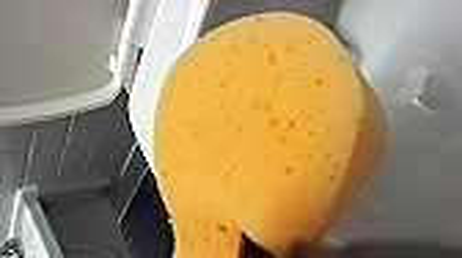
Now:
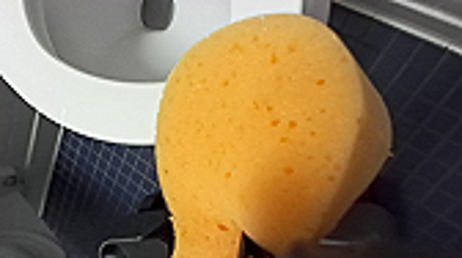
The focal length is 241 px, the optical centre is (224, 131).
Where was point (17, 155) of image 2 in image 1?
[115, 167]
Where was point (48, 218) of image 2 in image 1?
[126, 223]
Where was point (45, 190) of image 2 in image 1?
[130, 198]
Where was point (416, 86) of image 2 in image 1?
out of view
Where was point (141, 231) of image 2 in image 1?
out of view
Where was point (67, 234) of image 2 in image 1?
[140, 246]
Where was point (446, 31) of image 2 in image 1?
out of view
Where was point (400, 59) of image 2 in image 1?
out of view
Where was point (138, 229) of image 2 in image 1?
out of view
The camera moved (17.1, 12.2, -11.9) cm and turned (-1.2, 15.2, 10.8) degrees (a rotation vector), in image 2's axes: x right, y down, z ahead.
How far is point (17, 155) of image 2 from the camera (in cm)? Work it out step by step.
In image 1: (115, 167)
Lens distortion: small
Corrected for the turn = (115, 167) rotated by (1.2, -15.2, -10.8) degrees = (37, 198)
Shift in y = 198 - 155 = 43 px
Pixels from centre = 198 - 131 = 67 px
Depth = (focal length · move down - pixels from centre · move ahead) / shift = (241 · 12.2 - 67 · (-11.9)) / 43 = (2940.2 - (-797.3)) / 43 = 3737.5 / 43 = 86.9 cm
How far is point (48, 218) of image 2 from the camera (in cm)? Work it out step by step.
In image 1: (126, 223)
Lens distortion: small
Corrected for the turn = (126, 223) rotated by (1.2, -15.2, -10.8) degrees = (65, 256)
Shift in y = 256 - 218 = 38 px
Pixels from centre = 256 - 131 = 125 px
Depth = (focal length · move down - pixels from centre · move ahead) / shift = (241 · 12.2 - 125 · (-11.9)) / 38 = (2940.2 - (-1487.5)) / 38 = 4427.7 / 38 = 116.5 cm
